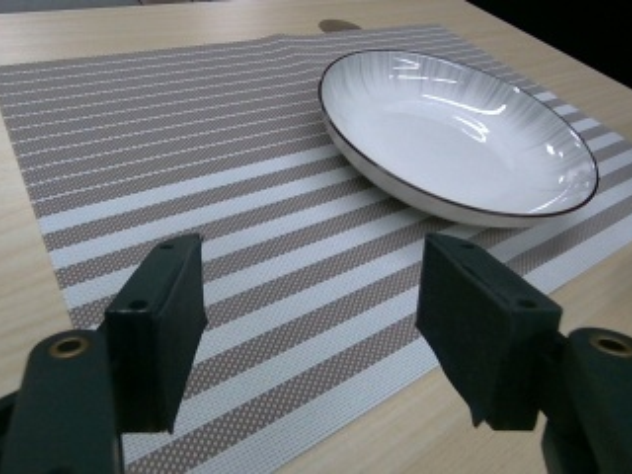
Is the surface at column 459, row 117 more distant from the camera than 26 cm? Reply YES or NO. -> YES.
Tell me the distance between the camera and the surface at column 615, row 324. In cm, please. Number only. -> 24
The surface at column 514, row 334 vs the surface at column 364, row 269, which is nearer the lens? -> surface at column 514, row 334
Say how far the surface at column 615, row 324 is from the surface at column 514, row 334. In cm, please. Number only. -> 21
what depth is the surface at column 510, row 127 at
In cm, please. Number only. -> 33
